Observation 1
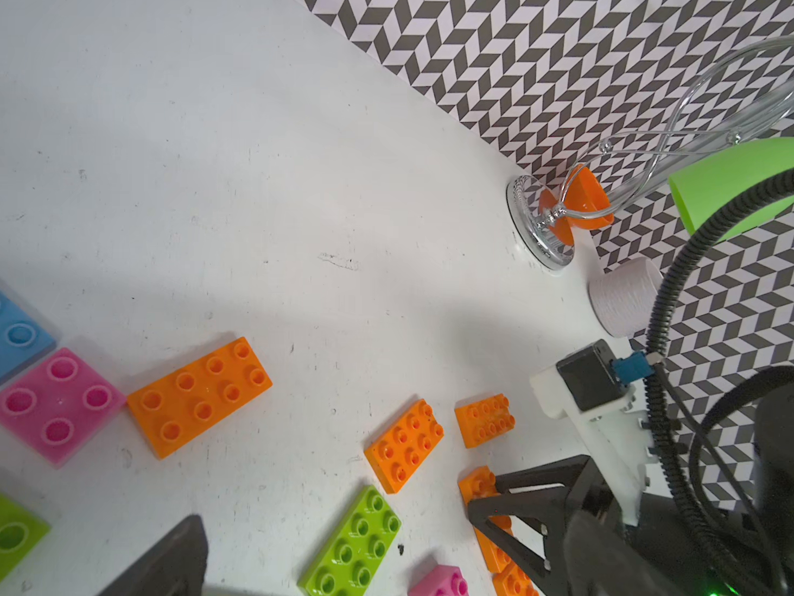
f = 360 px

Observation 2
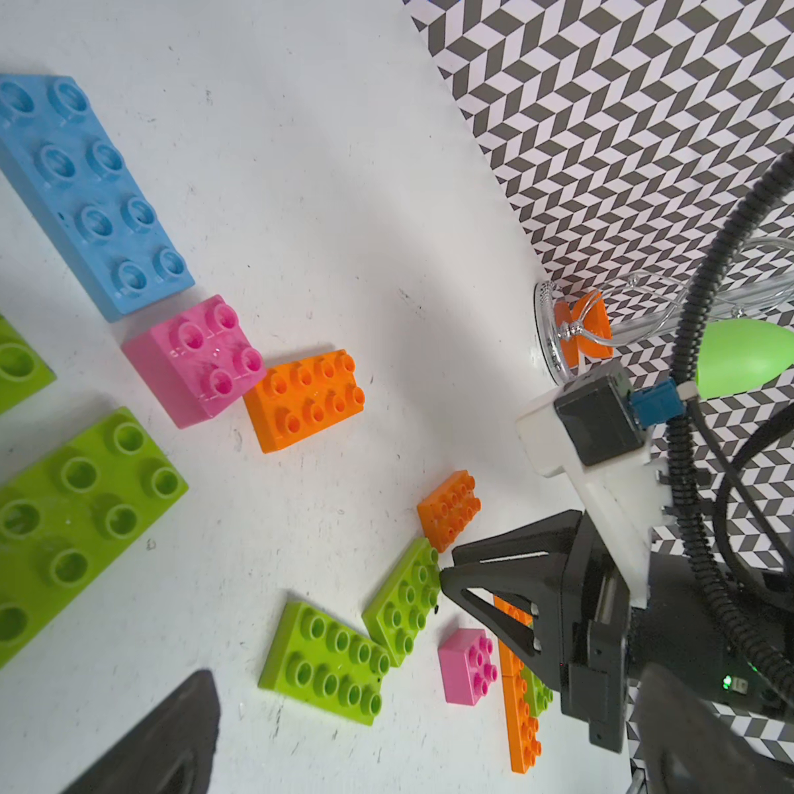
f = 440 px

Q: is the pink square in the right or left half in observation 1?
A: Left.
